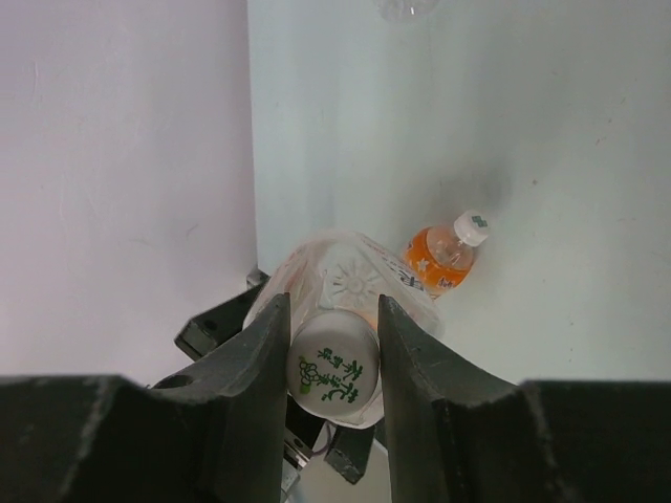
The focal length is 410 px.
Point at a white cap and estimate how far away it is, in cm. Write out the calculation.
Pixel: (333, 351)
Opposite edges: (333, 310), (333, 416)
Apparent span = 416 − 310 = 106 px
Actual span ≈ 3.2 cm
Depth = focal length × actual span / apparent span = 410 × 3.2 / 106 = 12.4 cm
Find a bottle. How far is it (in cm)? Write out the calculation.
Pixel: (438, 254)
Opposite edges: (435, 226), (469, 272)
Apparent span = √((469 − 435)² + (272 − 226)²) = 57 px
Actual span ≈ 5.5 cm
Depth = focal length × actual span / apparent span = 410 × 5.5 / 57 = 39.6 cm
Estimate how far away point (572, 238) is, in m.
0.33
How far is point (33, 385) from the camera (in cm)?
3.4
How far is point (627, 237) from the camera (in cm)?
30.2
